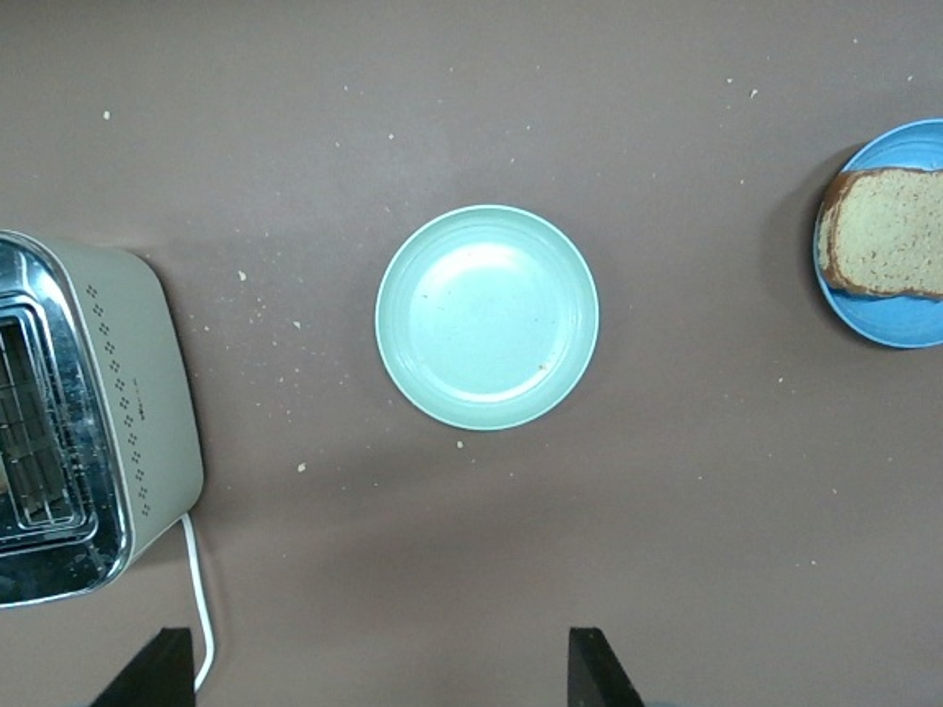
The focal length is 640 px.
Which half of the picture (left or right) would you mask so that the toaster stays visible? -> right
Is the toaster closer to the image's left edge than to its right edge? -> yes
